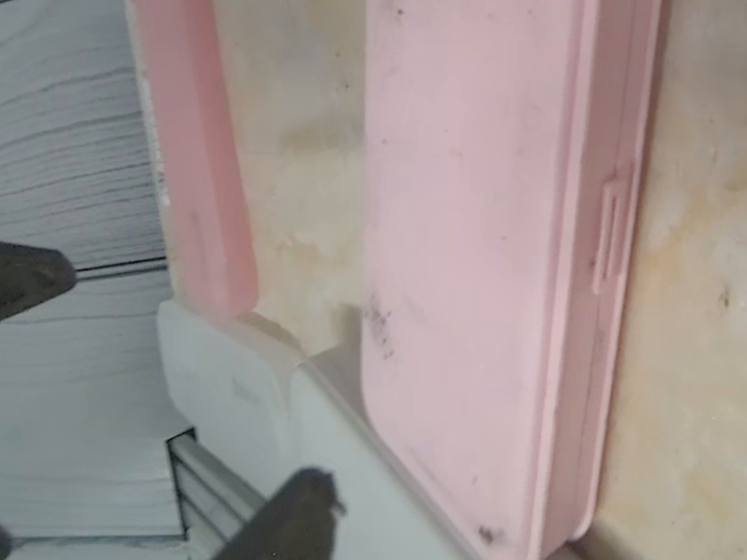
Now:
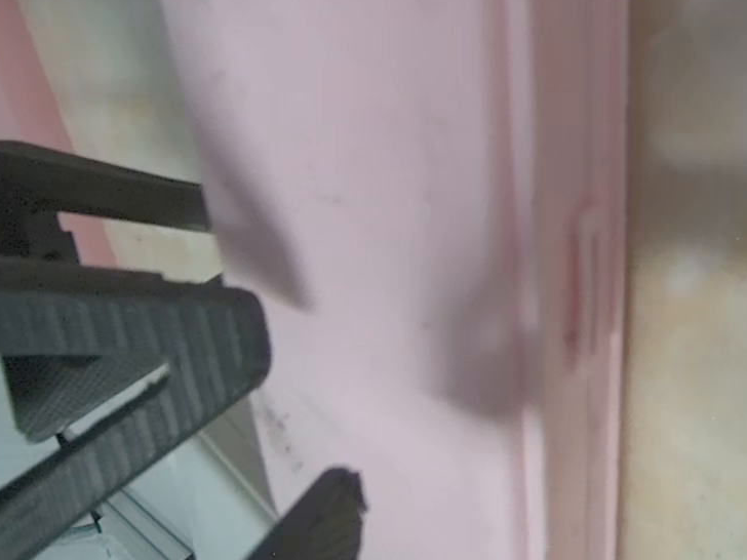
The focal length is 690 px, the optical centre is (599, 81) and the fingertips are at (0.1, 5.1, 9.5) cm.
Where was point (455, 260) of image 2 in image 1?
[528, 193]
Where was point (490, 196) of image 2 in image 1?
[558, 153]
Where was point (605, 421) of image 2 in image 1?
[608, 338]
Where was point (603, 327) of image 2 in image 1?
[613, 266]
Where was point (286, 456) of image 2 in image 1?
[382, 347]
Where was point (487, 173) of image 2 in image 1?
[558, 139]
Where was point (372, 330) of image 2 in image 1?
[466, 244]
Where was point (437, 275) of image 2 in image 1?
[515, 203]
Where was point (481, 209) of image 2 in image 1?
[551, 161]
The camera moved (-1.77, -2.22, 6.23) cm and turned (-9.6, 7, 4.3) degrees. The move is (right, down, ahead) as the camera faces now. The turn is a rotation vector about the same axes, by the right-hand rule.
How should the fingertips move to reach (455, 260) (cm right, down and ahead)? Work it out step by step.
Same point in image 1: (528, 193)
Lens distortion: small
With the camera's turn undone = (528, 193) rotated by (9.6, -7, -4.3) degrees = (447, 86)
Shift in y = 86 - 260 = -174 px
Pixels from centre = 86 - 81 = 5 px
Depth = (focal length * move down - pixels from centre * move ahead) / shift = (690 * (-2.22) - 5 * 6.23) / (-174) = (-1531.8 - 31.15) / (-174) = -1562.95 / (-174) = 9.0 cm
Right of the camera = (x - centre x) * depth / focal length = (455 - 599) * 9.0 / 690 = -1.9 cm
Down from the camera = (y - centre y) * depth / focal length = (260 - 81) * 9.0 / 690 = 2.3 cm
Offset = (right, down, depth) - fingertips = (-1.9, 2.3, 9.0) - (0.1, 5.1, 9.5) = (-2.0, -2.8, -0.5) cm
If I closed now, would that point be between the fingertips? no
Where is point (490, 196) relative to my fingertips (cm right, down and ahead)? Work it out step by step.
Same point in image 1: (558, 153)
Lens distortion: small
With the camera's turn undone = (558, 153) rotated by (9.6, -7, -4.3) degrees = (474, 43)
Shift in y = 43 - 196 = -153 px
Pixels from centre = 43 - 81 = -38 px
Depth = (focal length * move down - pixels from centre * move ahead) / shift = (690 * (-2.22) - (-38) * 6.23) / (-153) = (-1531.8 - (-236.74)) / (-153) = -1295.06 / (-153) = 8.5 cm
Right of the camera = (x - centre x) * depth / focal length = (490 - 599) * 8.5 / 690 = -1.3 cm
Down from the camera = (y - centre y) * depth / focal length = (196 - 81) * 8.5 / 690 = 1.4 cm
Offset = (right, down, depth) - fingertips = (-1.3, 1.4, 8.5) - (0.1, 5.1, 9.5) = (-1.4, -3.7, -1.0) cm
If I closed now, would that point be between the fingertips? no
